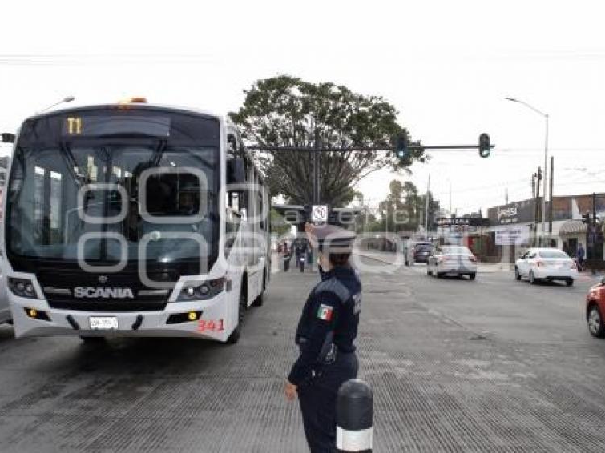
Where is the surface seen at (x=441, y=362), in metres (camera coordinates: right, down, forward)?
(1.85, 1.83, 9.07)

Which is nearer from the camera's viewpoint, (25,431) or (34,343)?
(25,431)

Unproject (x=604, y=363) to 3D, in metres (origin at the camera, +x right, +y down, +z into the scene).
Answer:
(4.14, 1.88, 9.28)

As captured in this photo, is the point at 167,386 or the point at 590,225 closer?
the point at 167,386

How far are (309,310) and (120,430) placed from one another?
2768mm

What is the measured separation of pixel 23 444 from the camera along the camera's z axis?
5500 millimetres

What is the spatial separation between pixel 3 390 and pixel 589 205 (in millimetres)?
56764

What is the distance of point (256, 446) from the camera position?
545cm

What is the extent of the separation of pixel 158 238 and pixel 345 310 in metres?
4.27

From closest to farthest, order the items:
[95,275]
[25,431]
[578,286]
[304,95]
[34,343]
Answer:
[25,431] → [95,275] → [34,343] → [578,286] → [304,95]

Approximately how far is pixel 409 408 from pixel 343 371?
9.74 ft

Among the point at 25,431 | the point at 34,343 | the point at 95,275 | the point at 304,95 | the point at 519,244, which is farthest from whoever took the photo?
the point at 519,244

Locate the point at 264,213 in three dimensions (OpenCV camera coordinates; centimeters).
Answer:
(-89, -31, 1611)

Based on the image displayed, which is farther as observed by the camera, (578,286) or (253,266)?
(578,286)

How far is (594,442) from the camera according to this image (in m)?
5.63

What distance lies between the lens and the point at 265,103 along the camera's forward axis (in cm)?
3913

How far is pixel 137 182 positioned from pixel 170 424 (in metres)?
3.10

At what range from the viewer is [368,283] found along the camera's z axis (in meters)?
24.9

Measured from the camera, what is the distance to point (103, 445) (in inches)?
215

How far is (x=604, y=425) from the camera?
20.2ft

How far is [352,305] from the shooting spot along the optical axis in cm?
401

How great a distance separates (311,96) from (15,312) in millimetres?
32166

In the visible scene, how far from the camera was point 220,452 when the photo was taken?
5275 millimetres
